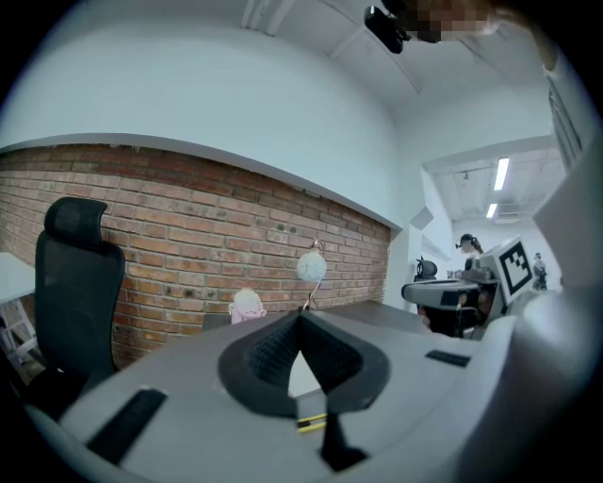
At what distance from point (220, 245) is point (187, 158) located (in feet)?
1.410

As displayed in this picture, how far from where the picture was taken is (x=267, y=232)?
0.674 m

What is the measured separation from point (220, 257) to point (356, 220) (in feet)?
2.988

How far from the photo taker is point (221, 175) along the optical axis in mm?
565

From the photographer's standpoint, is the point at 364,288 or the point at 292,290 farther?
the point at 364,288

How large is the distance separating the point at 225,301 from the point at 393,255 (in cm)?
141.3

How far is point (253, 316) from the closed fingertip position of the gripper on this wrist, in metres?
0.425

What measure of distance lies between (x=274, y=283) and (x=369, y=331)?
0.664 metres

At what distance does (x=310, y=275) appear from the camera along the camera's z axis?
0.569 meters

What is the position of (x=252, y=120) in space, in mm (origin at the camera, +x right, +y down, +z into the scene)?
(-207, -524, 490)

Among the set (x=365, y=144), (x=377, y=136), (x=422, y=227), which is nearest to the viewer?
(x=365, y=144)

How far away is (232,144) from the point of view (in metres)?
0.459

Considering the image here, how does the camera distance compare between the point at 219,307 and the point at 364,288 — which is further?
the point at 364,288

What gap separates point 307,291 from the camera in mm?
784

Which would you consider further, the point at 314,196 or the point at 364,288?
the point at 364,288

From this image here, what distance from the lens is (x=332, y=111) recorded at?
2.397 ft

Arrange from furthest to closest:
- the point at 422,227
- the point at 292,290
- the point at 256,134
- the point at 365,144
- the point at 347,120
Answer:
1. the point at 422,227
2. the point at 365,144
3. the point at 347,120
4. the point at 292,290
5. the point at 256,134

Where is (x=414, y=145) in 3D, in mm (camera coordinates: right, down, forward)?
(1209, -1012, 1098)

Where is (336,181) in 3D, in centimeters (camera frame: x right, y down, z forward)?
(19.9, -32.1, 72.2)

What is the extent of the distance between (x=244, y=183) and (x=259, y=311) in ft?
1.836

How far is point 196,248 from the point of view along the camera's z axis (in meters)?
0.516

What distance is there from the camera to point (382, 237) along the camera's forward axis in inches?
47.19

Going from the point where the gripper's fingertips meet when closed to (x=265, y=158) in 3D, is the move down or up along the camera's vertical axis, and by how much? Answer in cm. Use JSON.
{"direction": "up", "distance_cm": 38.9}

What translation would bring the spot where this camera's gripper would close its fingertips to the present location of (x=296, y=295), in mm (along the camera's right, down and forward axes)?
(-28, 245, 637)

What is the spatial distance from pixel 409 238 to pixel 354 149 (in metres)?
0.926

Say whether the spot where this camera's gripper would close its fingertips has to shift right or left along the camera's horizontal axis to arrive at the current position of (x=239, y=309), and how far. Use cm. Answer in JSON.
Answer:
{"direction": "left", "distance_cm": 21.2}

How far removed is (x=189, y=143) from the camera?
38.7 centimetres
